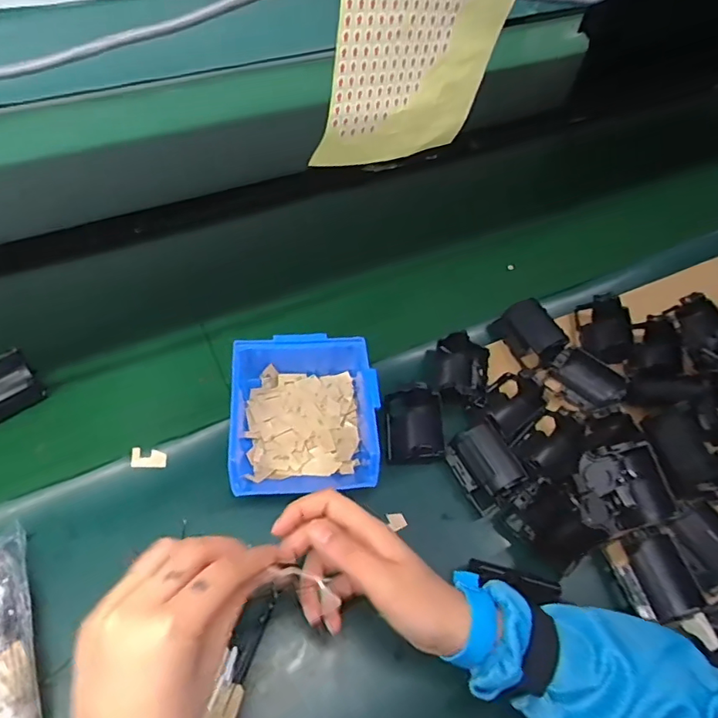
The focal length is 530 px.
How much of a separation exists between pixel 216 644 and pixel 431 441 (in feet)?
0.862

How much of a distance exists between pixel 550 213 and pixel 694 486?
445mm

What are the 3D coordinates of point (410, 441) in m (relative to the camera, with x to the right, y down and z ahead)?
(0.048, 0.077, 0.498)

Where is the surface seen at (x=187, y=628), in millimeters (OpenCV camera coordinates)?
(-84, 132, 259)

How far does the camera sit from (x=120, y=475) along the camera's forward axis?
1.534 feet

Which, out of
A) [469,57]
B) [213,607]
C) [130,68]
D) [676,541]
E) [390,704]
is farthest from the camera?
[130,68]

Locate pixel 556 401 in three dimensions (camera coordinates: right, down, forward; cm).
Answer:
(19.9, 4.3, 53.5)

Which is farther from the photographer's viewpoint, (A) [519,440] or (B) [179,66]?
(B) [179,66]

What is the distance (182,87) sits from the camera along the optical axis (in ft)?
2.809

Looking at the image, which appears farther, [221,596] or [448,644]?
[448,644]

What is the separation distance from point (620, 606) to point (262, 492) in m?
0.315

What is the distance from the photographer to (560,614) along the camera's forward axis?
391 mm

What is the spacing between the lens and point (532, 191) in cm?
80.3

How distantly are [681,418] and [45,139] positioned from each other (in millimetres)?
978

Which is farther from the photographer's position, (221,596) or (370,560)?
(370,560)

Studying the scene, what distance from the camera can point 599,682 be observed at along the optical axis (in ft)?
1.138

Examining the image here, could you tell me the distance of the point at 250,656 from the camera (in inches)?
15.88

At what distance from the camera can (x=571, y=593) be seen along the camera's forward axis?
0.451 meters

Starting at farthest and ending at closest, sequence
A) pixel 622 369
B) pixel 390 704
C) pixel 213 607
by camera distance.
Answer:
pixel 622 369, pixel 390 704, pixel 213 607

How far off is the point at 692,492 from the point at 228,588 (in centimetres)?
41.2

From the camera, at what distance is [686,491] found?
1.539 feet

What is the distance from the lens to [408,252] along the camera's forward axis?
1120 mm

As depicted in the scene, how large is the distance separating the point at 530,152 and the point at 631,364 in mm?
378
